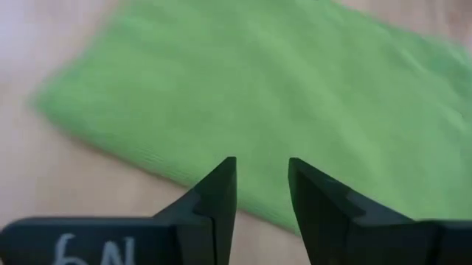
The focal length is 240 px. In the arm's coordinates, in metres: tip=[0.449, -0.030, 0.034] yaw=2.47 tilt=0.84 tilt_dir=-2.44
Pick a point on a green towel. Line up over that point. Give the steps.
Green towel: pixel (264, 81)
Going straight down, the gripper lands at: (237, 194)
Gap right in the picture ≈ 0.021 m
Gap up in the picture ≈ 0.088 m
Picture right, in the arm's axes = (cos(yaw), sin(yaw)) = (cos(2.47), sin(2.47)) = (-0.783, 0.622)
Picture up, in the arm's axes = (-sin(yaw), cos(yaw)) = (-0.622, -0.783)
Move = gap right * picture right + gap up * picture up = 0.021 * (-0.783, 0.622) + 0.088 * (-0.622, -0.783) = (-0.071, -0.056) m
Goal = tip + move = (0.449, -0.030) + (-0.071, -0.056) = (0.378, -0.086) m
Length of the move = sqrt((-0.071)^2 + (-0.056)^2) = 0.090 m
Lined up before the move (within 0.02 m)? 0.090 >= 0.02, so no
